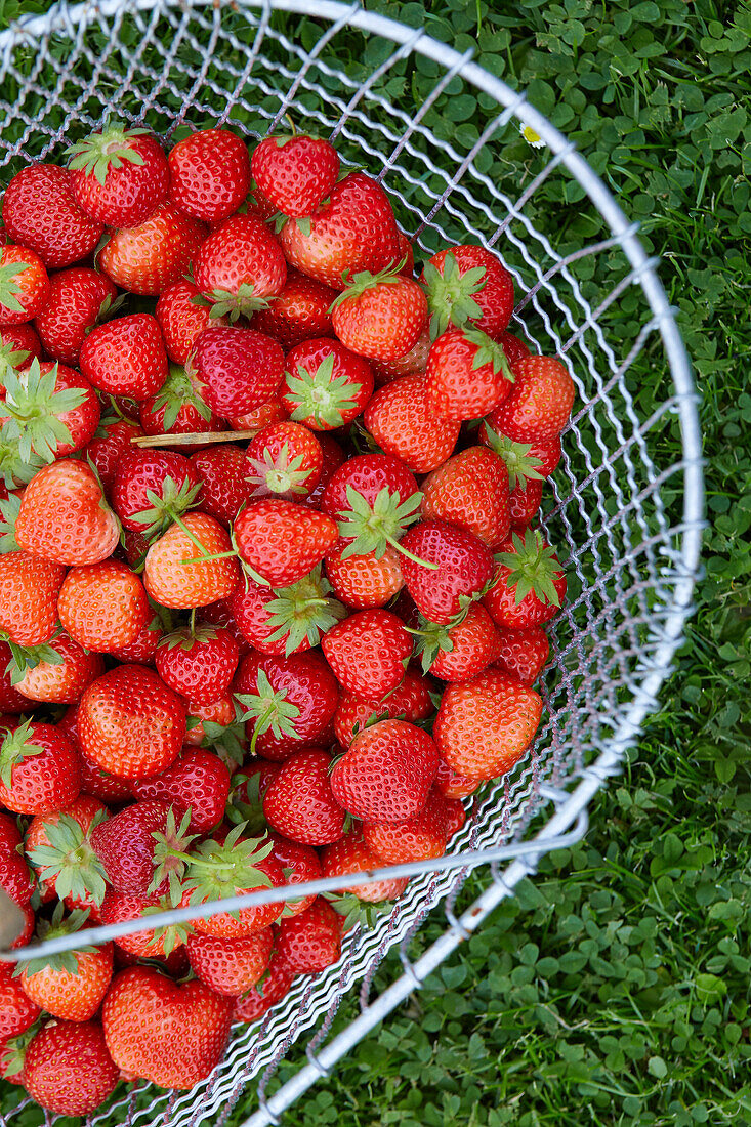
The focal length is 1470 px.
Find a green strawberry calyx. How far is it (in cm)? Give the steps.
Position in the image: (452, 294)
Opposite edges: (434, 339), (455, 255)
Size in the image = sqrt((455 - 434)^2 + (339 - 255)^2) = 87 px
True size ≈ 2.9 cm
Depth = focal length * true size / size in the image = 1470 * 2.9 / 87 = 49.0 cm
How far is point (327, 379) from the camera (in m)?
0.482
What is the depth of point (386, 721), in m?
0.487
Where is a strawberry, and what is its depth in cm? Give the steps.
Position in the image: (165, 1027)
Opposite edges: (105, 1000), (222, 1052)
Size in the image = sqrt((222 - 105)^2 + (1052 - 1000)^2) = 128 px
True size ≈ 4.3 cm
Depth = focal length * true size / size in the image = 1470 * 4.3 / 128 = 49.4 cm
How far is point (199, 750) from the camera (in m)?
0.504
